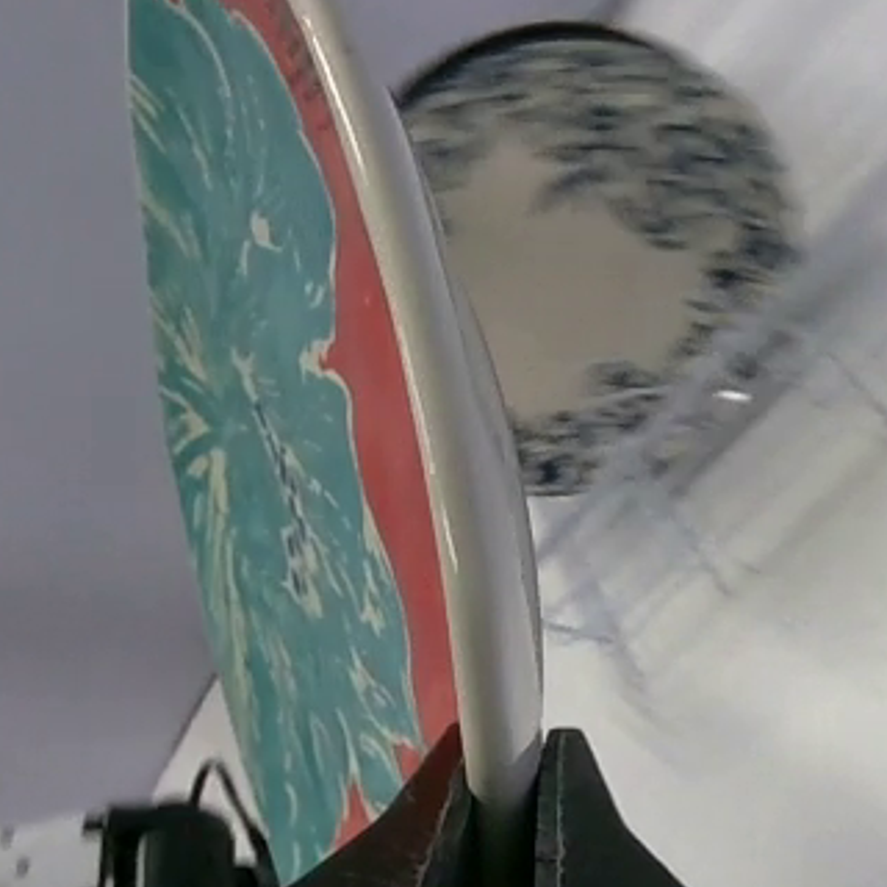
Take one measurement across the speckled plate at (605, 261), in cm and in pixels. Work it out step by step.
Actual span ≈ 17.4 cm
Edge pixels: (546, 23), (675, 386)
Apparent span = sqrt((675 - 546)^2 + (386 - 23)^2) = 385 px
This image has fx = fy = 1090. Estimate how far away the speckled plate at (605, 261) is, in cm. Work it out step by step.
Depth = focal length * actual span / apparent span = 1090 * 17.4 / 385 = 49.3 cm
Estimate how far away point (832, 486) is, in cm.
50.4
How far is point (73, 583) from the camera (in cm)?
80.5
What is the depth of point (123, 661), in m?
0.847
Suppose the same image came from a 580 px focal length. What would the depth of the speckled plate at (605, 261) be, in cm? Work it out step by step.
Depth = focal length * actual span / apparent span = 580 * 17.4 / 385 = 26.2 cm
